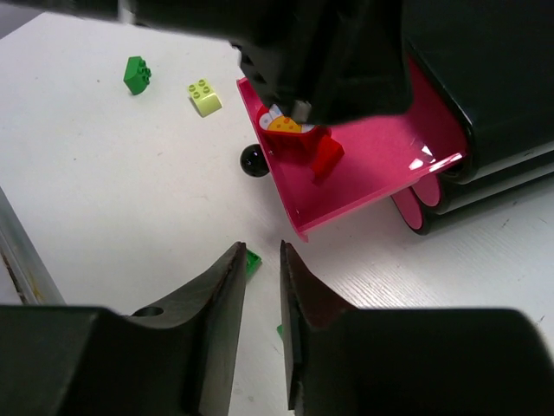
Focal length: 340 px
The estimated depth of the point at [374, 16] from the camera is 0.147 metres.
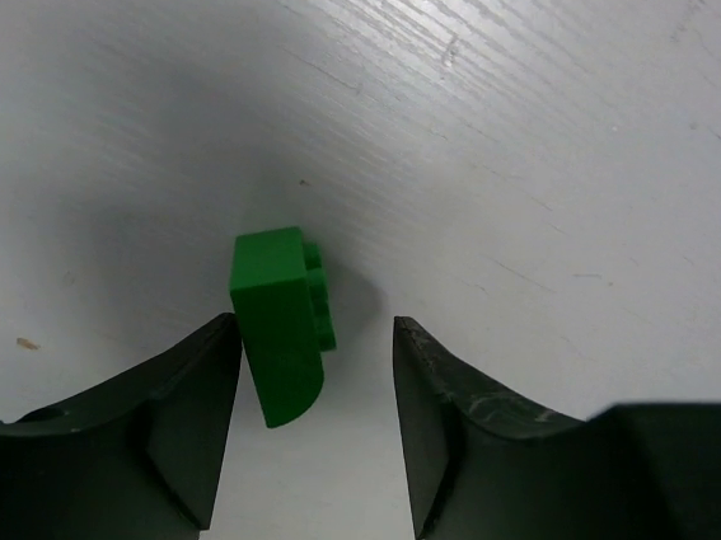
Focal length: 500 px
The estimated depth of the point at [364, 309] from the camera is 0.165 metres.
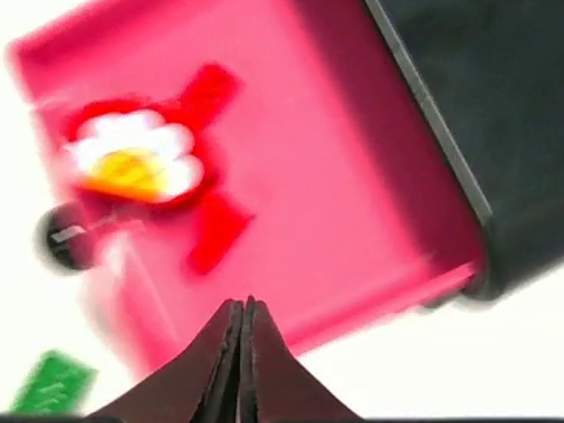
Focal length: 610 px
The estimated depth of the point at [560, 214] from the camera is 0.223 metres.
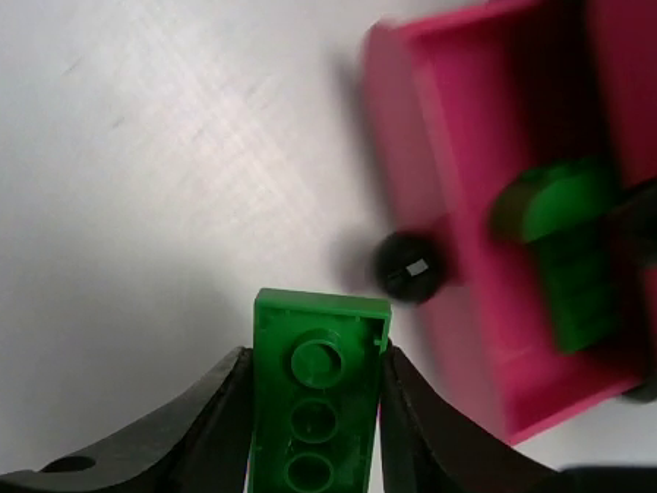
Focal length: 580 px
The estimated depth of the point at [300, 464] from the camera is 0.143 metres.
